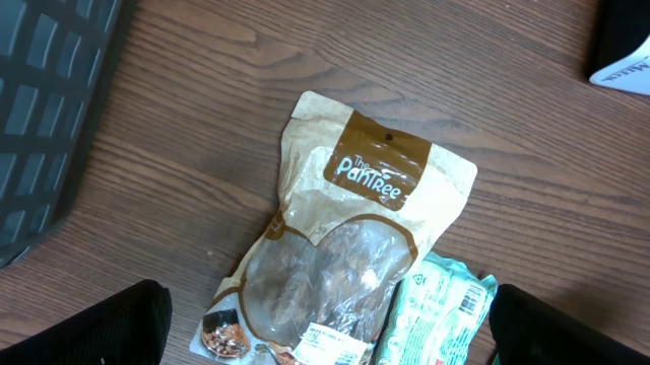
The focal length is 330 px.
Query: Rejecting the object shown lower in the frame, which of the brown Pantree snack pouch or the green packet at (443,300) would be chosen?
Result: the brown Pantree snack pouch
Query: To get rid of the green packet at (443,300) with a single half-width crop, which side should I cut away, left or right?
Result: right
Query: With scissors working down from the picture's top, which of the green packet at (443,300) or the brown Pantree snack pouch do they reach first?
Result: the brown Pantree snack pouch
